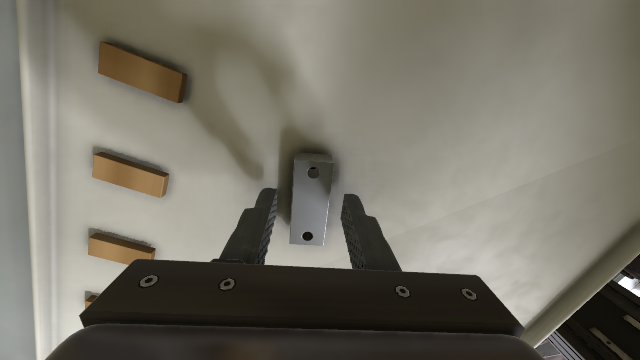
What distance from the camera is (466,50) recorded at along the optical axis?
0.145m

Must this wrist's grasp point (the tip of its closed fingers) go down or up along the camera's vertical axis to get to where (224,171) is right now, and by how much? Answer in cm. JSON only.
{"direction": "up", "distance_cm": 2.3}

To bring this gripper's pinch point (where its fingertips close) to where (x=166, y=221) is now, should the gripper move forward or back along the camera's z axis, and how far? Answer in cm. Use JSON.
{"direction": "forward", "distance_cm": 1.9}

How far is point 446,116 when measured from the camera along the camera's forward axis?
16.0 cm

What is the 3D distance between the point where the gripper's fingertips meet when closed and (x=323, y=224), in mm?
19

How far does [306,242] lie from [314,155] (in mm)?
65

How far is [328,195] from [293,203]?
2.5 cm

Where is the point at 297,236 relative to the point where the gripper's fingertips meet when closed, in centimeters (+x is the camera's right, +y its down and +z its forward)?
(-0.9, 2.5, 0.8)

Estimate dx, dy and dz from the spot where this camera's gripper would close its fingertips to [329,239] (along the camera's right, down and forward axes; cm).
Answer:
(1.5, 3.3, 3.2)

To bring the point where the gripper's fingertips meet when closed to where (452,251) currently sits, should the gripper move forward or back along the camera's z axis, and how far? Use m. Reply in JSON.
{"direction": "forward", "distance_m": 0.042}

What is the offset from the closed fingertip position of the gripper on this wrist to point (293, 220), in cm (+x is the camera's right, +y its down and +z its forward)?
(-1.2, 1.2, 0.3)

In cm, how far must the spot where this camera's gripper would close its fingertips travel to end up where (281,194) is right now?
2.7

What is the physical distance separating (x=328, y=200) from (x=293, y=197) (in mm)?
24

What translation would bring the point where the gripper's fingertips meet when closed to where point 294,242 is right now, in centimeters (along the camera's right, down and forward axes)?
(-1.2, 3.0, 1.0)

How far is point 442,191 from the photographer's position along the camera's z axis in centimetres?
18.2

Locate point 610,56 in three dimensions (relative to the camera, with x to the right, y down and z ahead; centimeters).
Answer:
(18.7, -7.9, 15.0)

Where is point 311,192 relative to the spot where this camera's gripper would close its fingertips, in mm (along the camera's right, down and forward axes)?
(1, -8, -5)

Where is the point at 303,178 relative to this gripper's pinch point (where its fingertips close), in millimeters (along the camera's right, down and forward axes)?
(-4, -17, -9)

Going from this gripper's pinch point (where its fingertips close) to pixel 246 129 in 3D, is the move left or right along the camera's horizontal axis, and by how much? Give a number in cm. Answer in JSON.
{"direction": "left", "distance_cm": 4.3}

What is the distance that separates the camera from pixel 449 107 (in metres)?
0.158
